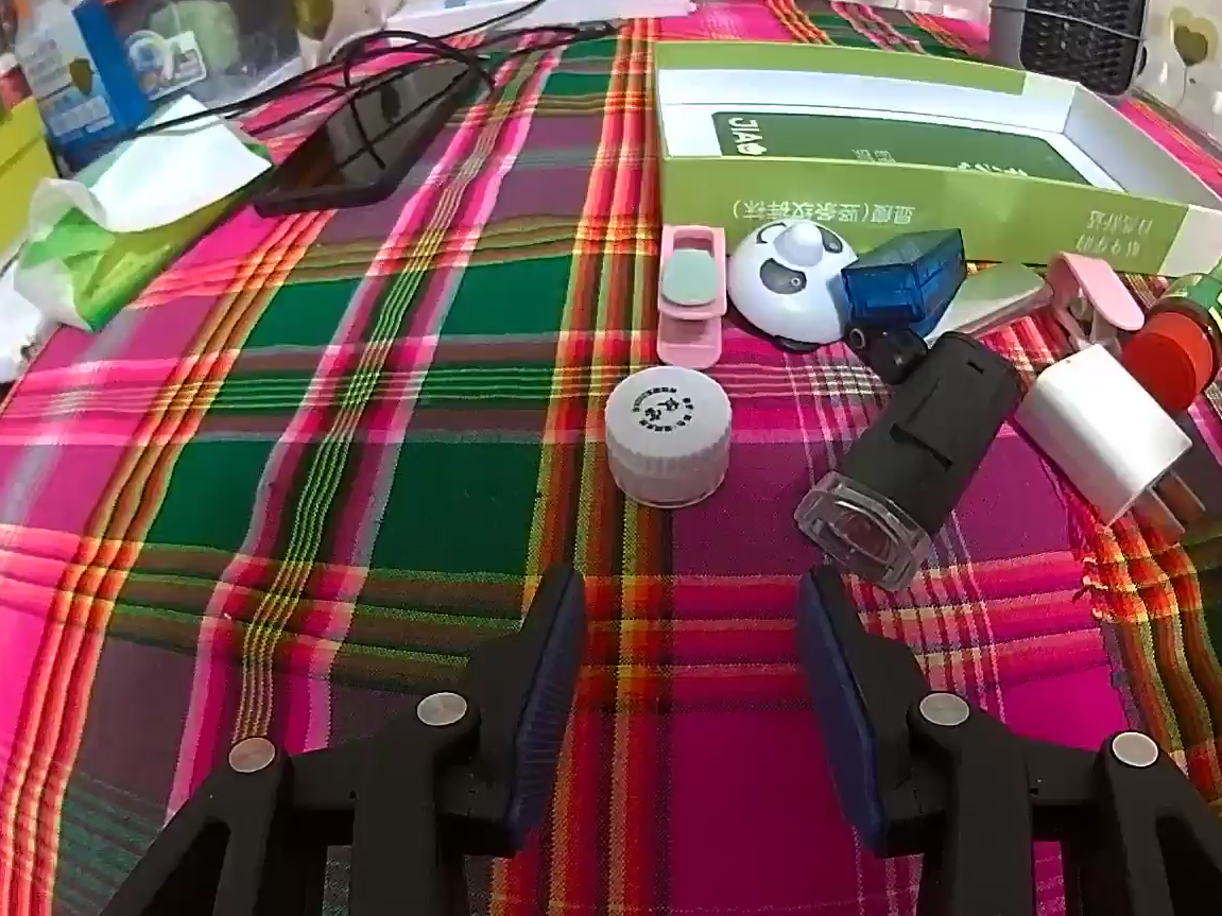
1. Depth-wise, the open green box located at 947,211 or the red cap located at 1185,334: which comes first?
The red cap is in front.
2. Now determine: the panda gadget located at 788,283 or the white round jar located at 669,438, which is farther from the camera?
It's the panda gadget.
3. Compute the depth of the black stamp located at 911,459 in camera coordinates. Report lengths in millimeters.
Its depth is about 126 millimeters.
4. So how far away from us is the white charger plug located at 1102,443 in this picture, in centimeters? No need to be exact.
13 centimeters.
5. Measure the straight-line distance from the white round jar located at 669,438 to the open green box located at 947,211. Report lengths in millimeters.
About 129 millimeters, straight-line.
